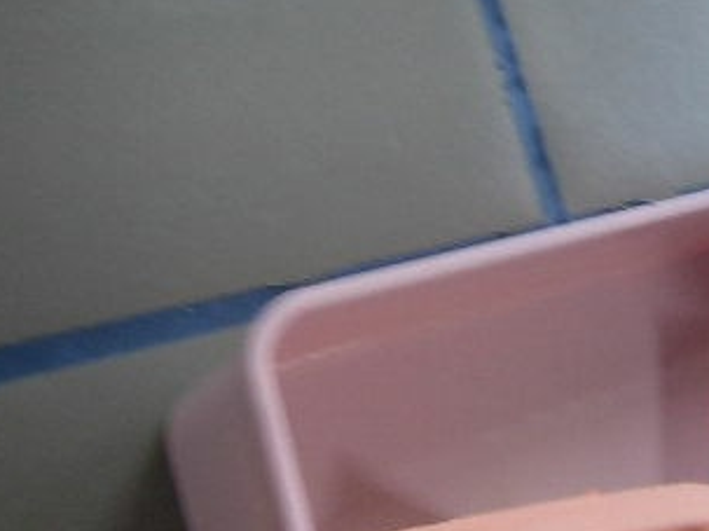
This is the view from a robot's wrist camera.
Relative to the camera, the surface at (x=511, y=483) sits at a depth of 34 centimetres.
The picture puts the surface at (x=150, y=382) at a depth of 30 centimetres.
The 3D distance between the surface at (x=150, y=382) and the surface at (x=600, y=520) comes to 20 centimetres.
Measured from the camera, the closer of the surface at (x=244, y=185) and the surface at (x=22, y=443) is the surface at (x=22, y=443).
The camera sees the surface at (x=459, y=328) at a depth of 35 centimetres.
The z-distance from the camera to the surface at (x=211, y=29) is 34 centimetres.
